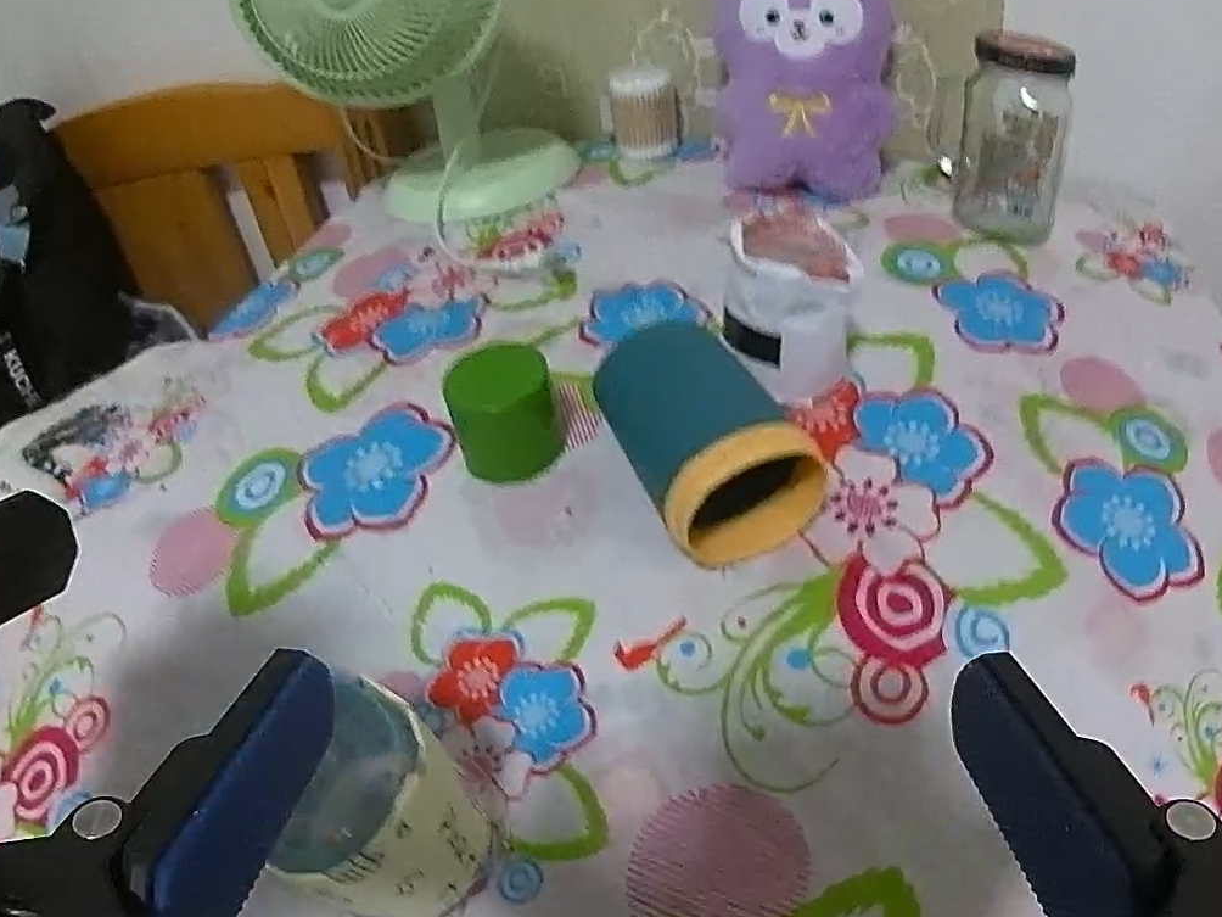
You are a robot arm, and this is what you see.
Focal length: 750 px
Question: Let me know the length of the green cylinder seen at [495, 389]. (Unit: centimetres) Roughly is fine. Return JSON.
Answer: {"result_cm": 7}

